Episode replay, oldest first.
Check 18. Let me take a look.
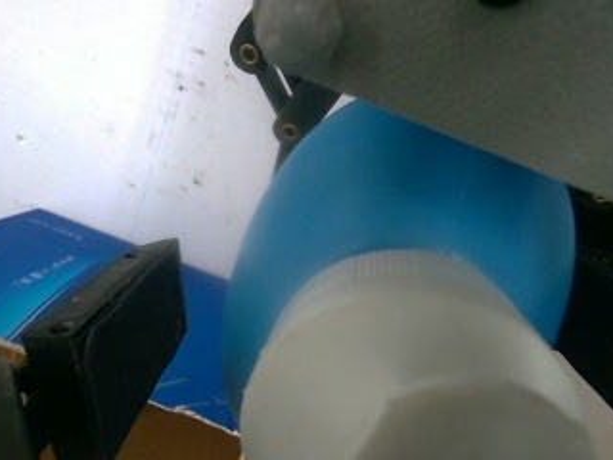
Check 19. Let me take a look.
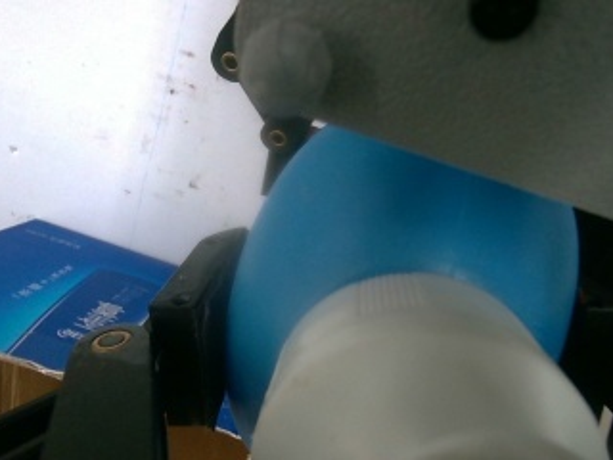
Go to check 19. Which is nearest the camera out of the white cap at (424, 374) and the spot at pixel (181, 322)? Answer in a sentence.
The white cap at (424, 374) is the nearer one.
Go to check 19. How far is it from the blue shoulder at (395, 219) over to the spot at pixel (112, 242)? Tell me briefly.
Straight line: 14.3 inches.
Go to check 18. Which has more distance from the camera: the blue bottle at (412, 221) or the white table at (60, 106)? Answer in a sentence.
The white table is further away.
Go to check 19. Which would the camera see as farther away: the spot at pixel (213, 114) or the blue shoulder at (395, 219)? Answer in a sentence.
The farther one is the spot at pixel (213, 114).
